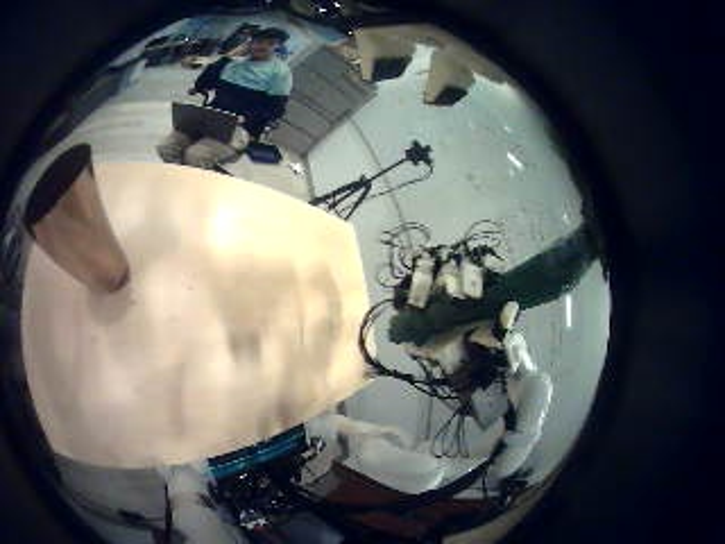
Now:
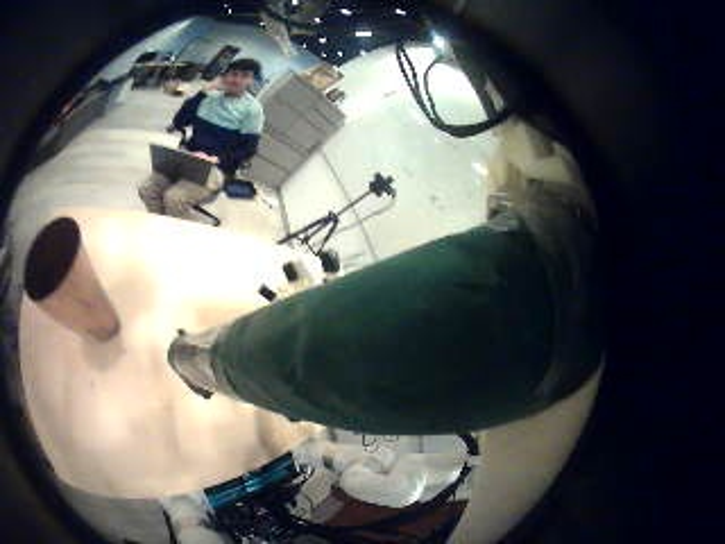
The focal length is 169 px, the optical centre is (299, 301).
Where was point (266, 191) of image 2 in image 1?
[291, 157]
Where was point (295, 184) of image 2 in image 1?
[323, 151]
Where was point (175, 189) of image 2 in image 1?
[197, 145]
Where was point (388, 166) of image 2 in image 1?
[424, 139]
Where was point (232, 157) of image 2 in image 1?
[257, 118]
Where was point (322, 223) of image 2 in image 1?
[352, 189]
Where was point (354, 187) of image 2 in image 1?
[387, 156]
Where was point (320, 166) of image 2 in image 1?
[351, 134]
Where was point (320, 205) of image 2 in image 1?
[350, 172]
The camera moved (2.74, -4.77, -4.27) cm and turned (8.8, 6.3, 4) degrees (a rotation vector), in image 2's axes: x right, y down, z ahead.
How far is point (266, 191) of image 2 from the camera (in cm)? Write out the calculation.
Same point in image 1: (291, 157)
Lens distortion: too large to triangulate
Depth ~ 200.4 cm
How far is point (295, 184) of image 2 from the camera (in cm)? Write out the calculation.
Same point in image 1: (323, 151)
Lens distortion: too large to triangulate
Depth ~ 186.9 cm
